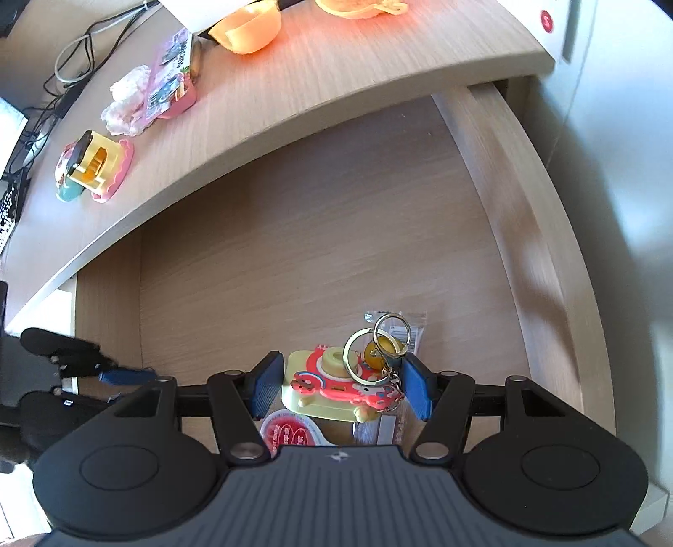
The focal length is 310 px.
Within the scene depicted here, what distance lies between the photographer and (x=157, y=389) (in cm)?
7.5

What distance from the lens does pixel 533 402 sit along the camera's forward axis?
0.073m

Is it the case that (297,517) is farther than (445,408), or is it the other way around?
(445,408)

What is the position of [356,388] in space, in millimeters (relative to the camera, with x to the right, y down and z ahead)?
(5, 38, 116)

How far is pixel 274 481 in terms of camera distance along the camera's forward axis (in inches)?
1.92

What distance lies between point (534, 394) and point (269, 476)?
0.073 meters

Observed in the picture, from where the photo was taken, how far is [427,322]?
0.758 ft

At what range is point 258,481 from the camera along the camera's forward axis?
0.159 ft

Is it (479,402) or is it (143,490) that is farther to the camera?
(479,402)

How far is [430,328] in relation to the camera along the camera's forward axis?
230 mm

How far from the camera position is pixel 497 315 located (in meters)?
0.206

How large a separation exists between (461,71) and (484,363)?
0.616 feet

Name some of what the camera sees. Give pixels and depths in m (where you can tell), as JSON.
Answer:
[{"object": "round red-lidded sauce cup", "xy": [290, 431]}, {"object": "rubbery yellow-and-red keychain", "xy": [332, 389], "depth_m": 0.116}, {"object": "clear packet", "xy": [399, 332]}]

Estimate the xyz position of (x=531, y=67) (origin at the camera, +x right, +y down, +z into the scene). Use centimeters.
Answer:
(8.9, -10.5, 9.9)

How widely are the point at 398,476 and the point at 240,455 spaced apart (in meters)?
0.032

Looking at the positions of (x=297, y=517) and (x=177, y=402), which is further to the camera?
(x=177, y=402)

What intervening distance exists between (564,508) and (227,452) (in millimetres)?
66

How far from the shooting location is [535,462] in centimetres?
4.8
